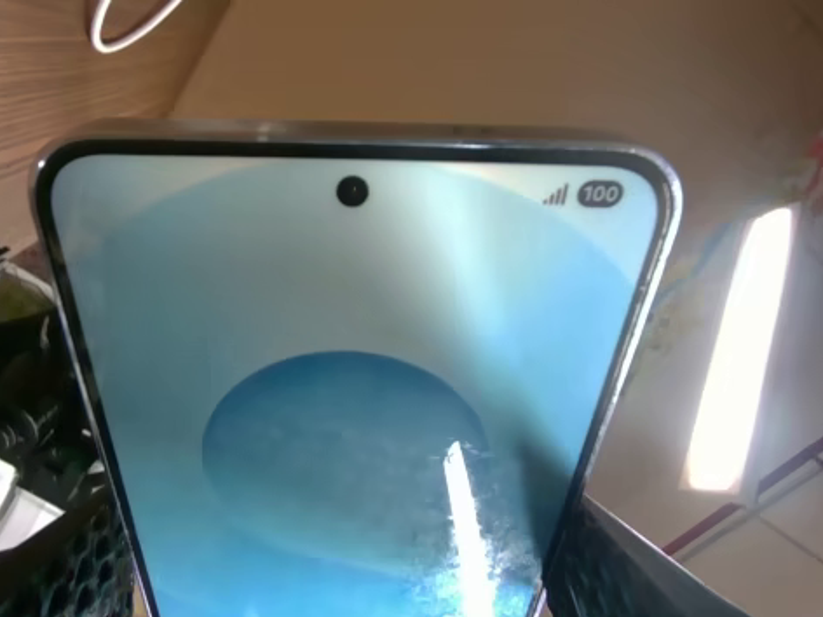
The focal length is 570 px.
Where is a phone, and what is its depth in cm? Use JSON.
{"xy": [354, 290], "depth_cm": 6.5}
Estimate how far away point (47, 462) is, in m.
0.44
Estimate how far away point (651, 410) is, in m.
2.69
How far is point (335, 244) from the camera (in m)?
0.06
